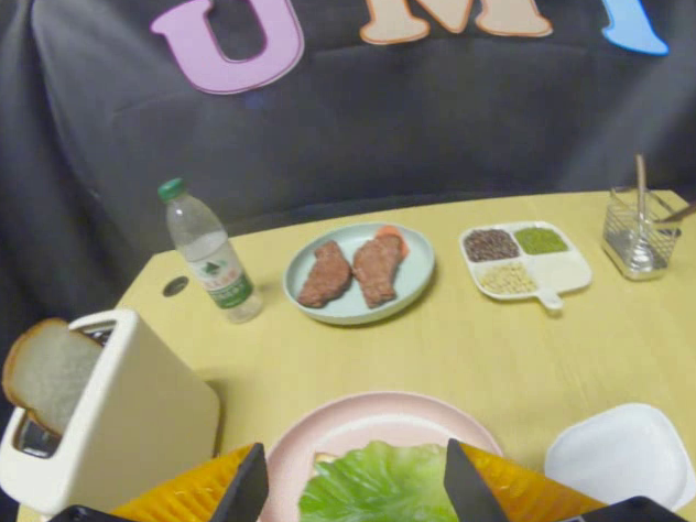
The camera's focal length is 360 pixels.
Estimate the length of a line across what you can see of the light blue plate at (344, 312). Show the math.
Physical size ≈ 21.8 cm
Opposite edges: (284, 287), (434, 260)
Size in pixels = √((434 − 284)² + (287 − 260)²) = 152 px
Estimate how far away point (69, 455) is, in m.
0.161
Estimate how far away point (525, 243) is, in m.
0.485
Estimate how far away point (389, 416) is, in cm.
32.6
